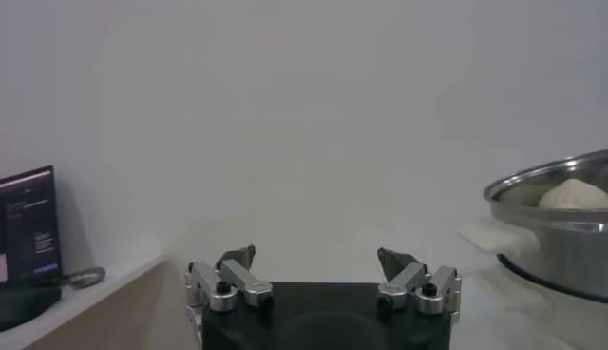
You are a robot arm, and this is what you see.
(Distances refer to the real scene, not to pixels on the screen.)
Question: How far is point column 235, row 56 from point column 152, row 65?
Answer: About 7.3 inches.

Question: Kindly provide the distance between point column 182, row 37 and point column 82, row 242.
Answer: Straight line: 20.2 inches.

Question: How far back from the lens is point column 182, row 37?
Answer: 26.1 inches, roughly.

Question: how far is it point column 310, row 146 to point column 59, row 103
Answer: Looks like 22.7 inches.

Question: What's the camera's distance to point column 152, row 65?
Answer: I'd say 26.5 inches.

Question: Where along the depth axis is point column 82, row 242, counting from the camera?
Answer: Somewhere near 28.1 inches.

